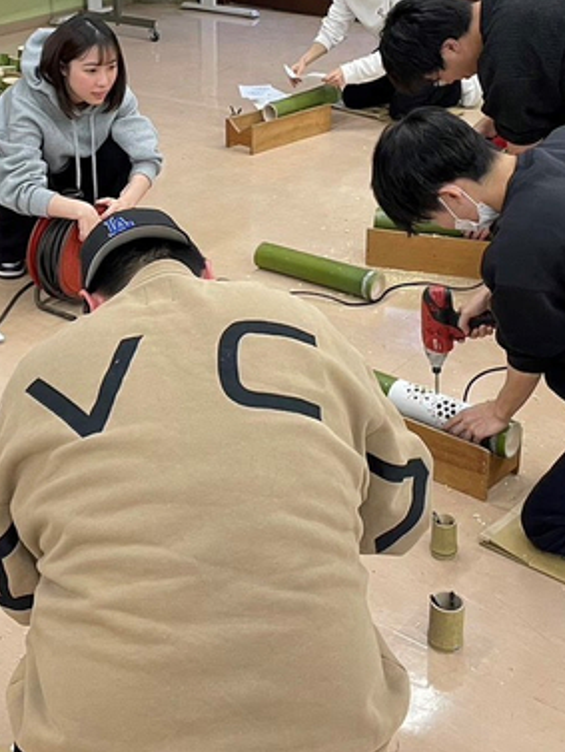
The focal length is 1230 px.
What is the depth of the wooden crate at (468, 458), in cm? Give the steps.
Edges: (407, 426), (520, 453)
True span ~ 23.6 cm
Apparent span = sqrt((520 - 407)**2 + (453 - 426)**2) = 116 px
Depth = focal length * true span / apparent span = 1230 * 23.6 / 116 = 250.2 cm
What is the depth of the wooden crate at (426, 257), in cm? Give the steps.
Edges: (365, 247), (481, 260)
True span ~ 33.0 cm
Apparent span = sqrt((481 - 365)**2 + (260 - 247)**2) = 117 px
Depth = focal length * true span / apparent span = 1230 * 33.0 / 117 = 346.9 cm
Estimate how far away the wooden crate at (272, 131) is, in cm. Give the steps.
Edges: (224, 135), (332, 126)
True span ~ 39.6 cm
Apparent span = sqrt((332 - 224)**2 + (135 - 126)**2) = 108 px
Depth = focal length * true span / apparent span = 1230 * 39.6 / 108 = 451.0 cm
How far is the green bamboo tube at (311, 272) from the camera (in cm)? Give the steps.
Edges: (253, 254), (384, 289)
True span ~ 36.8 cm
Apparent span = sqrt((384 - 253)**2 + (289 - 254)**2) = 136 px
Depth = focal length * true span / apparent span = 1230 * 36.8 / 136 = 332.8 cm
